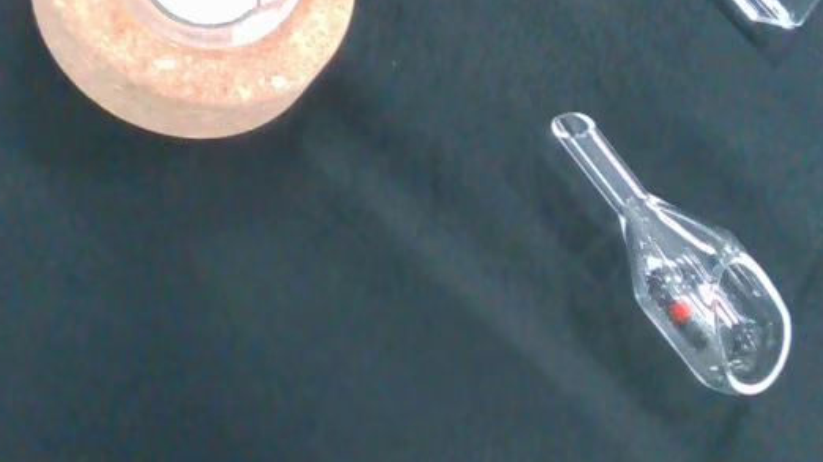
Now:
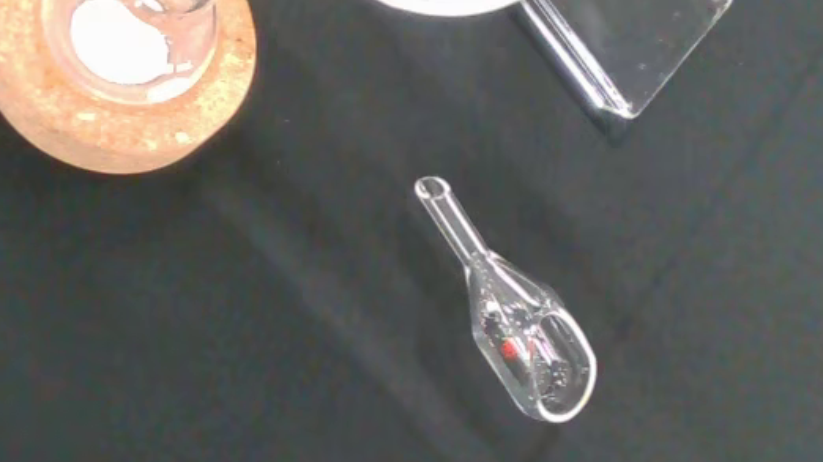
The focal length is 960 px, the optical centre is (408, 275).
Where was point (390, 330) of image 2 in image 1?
[537, 298]
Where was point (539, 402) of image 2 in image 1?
[728, 372]
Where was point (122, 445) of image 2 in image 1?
[241, 456]
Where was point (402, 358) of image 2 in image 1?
[555, 331]
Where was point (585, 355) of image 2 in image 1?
[777, 311]
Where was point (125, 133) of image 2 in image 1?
[213, 81]
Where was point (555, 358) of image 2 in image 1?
[739, 318]
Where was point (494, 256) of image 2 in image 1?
[654, 200]
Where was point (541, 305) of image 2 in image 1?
[719, 253]
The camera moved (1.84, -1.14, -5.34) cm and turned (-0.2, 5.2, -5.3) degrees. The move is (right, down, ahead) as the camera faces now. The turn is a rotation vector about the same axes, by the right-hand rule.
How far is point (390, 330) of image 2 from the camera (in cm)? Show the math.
Match in image 1: (537, 298)
Lens distortion: small
Corrected for the turn = (537, 298) rotated by (0.2, -5.2, 5.3) degrees = (447, 302)
Parallax in x = 447 − 390 = 57 px
Pixels from centre = 447 − 408 = 39 px
Depth = (focal length × move right − pixels from centre × move ahead) / parallax = (960 × 1.84 − 39 × (-5.34)) / 57 = (1766.4 − (-208.26)) / 57 = 1974.66 / 57 = 34.6 cm
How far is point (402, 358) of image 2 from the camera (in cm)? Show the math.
Match in image 1: (555, 331)
Lens distortion: small
Corrected for the turn = (555, 331) rotated by (0.2, -5.2, 5.3) degrees = (461, 336)
Parallax in x = 461 − 402 = 59 px
Pixels from centre = 461 − 408 = 53 px
Depth = (focal length × move right − pixels from centre × move ahead) / parallax = (960 × 1.84 − 53 × (-5.34)) / 59 = (1766.4 − (-283.02)) / 59 = 2049.42 / 59 = 34.7 cm
